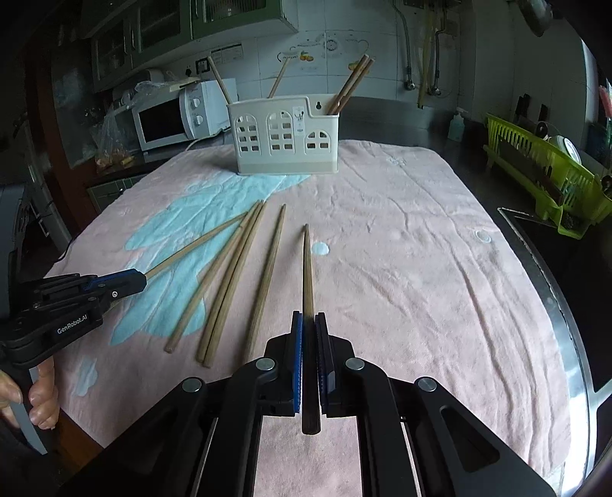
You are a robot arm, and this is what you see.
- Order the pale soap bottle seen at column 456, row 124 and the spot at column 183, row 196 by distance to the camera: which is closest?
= spot at column 183, row 196
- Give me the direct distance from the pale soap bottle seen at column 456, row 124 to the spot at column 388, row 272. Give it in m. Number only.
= 0.970
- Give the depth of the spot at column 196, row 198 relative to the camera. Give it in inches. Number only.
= 14.2
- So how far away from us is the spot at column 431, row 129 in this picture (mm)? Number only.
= 909
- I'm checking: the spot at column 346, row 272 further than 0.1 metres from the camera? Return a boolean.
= True
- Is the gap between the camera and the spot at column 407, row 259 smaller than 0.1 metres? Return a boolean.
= False
